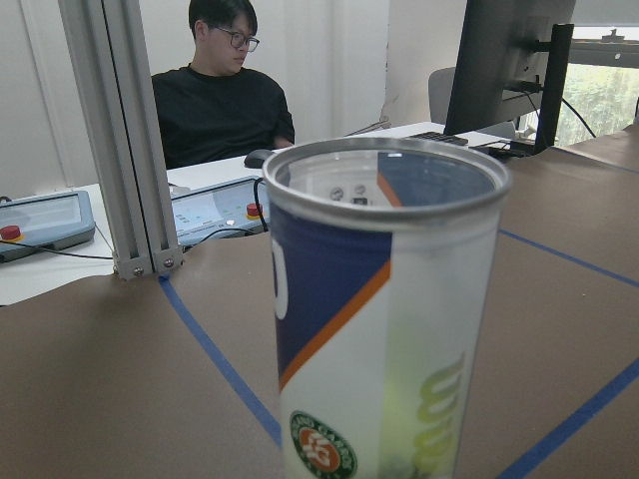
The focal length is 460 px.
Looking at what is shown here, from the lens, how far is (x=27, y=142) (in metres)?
2.050

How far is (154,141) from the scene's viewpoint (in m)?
0.454

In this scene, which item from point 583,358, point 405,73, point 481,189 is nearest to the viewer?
point 481,189

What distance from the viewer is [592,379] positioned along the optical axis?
13.93 inches

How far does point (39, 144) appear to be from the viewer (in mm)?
2081

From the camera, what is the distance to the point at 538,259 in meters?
0.524

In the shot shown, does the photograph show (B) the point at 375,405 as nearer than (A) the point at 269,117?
Yes

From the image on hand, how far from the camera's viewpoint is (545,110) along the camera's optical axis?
39.62 inches

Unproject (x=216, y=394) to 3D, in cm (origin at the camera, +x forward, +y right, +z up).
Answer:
(34.5, -7.7, -11.4)

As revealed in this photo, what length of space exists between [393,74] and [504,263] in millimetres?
1924

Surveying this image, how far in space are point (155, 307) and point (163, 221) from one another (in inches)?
3.78

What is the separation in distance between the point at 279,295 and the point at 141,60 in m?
0.362

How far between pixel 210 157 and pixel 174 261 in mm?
1017

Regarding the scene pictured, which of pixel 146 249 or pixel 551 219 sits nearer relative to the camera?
pixel 146 249

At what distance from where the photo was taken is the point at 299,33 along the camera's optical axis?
8.299 feet

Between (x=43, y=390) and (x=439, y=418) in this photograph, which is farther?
(x=43, y=390)

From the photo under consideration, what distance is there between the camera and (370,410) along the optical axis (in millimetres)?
142

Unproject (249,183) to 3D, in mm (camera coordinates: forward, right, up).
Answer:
(1003, -153, 126)

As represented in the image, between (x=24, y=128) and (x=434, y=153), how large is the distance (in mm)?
2371

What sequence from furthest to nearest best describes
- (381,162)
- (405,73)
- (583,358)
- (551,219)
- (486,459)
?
(405,73), (551,219), (583,358), (486,459), (381,162)

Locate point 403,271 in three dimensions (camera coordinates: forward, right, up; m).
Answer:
(0.121, 0.022, -0.008)

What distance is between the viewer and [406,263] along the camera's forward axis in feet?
0.393

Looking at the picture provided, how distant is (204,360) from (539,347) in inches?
10.99
